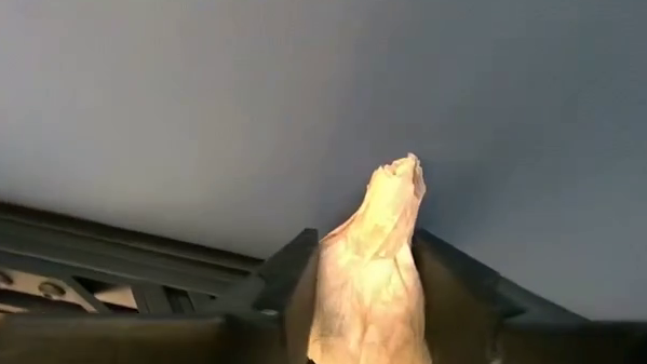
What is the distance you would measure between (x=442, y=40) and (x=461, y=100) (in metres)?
0.02

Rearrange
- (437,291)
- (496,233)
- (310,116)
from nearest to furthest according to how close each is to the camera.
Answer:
(437,291) → (310,116) → (496,233)

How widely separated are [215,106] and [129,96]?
0.087 feet

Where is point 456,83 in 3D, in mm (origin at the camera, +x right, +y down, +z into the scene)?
(33, -24, 87)

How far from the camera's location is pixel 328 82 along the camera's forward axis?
3.60 inches

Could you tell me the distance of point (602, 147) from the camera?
93 mm

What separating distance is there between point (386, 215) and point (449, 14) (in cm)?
4.9

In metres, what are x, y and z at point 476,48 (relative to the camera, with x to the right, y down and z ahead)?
(0.035, -0.031, 0.080)

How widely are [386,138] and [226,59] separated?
48mm

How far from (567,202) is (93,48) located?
0.14 m

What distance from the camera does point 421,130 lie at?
9.7cm

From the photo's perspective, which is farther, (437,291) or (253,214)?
(253,214)

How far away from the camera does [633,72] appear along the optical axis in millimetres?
79

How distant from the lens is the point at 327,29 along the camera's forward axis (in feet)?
0.27

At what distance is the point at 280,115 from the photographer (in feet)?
0.33

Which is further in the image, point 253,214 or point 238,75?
point 253,214

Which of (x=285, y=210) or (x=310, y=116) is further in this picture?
(x=285, y=210)

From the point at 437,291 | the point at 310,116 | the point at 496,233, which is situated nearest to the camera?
the point at 437,291

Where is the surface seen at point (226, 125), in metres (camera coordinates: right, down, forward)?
(-0.029, -0.017, 0.105)

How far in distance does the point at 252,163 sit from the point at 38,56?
67mm

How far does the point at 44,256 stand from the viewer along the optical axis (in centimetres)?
12.5

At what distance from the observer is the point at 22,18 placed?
91mm

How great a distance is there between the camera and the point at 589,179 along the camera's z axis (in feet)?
0.33
